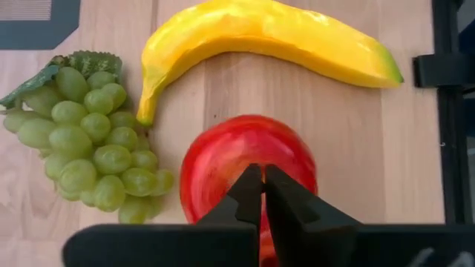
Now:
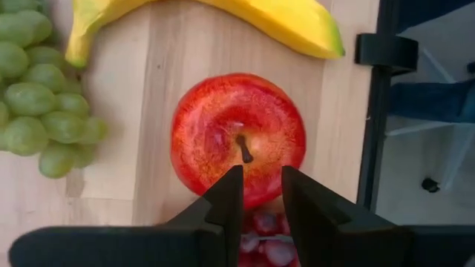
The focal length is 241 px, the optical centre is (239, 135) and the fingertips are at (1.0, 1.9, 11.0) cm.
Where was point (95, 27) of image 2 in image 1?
[159, 88]
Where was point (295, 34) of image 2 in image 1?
[343, 68]
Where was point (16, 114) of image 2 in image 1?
[102, 174]
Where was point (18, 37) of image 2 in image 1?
[103, 107]
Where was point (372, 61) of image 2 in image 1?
[436, 82]
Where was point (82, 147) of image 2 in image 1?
[153, 199]
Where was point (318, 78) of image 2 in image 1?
[376, 108]
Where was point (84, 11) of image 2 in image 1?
[151, 77]
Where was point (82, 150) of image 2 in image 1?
[153, 202]
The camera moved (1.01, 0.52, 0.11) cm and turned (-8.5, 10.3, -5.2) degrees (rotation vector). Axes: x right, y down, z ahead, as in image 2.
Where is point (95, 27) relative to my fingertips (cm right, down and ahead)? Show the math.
Same point in image 1: (159, 88)
Lens distortion: small, but there's too little parallax to triangulate reliably
Estimated depth ≈ 15.7 cm
Right of the camera ≈ -9.5 cm
Down from the camera ≈ -7.2 cm
Offset = (right, down, depth) − fingertips = (-9.5, -7.2, 15.7) − (1.0, 1.9, 11.0) = (-10.5, -9.1, 4.7) cm
Between the fingers? no
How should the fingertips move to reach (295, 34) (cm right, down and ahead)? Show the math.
Same point in image 1: (343, 68)
Lens distortion: small, but there's too little parallax to triangulate reliably
Estimated depth ≈ 16.6 cm
Right of the camera = (x − centre x) × depth / focal length = (295 − 239) × 16.6 / 241 = 3.9 cm
Down from the camera = (y − centre y) × depth / focal length = (34 − 135) × 16.6 / 241 = -7.0 cm
Offset = (right, down, depth) − fingertips = (3.9, -7.0, 16.6) − (1.0, 1.9, 11.0) = (2.9, -8.9, 5.6) cm
Between the fingers? no
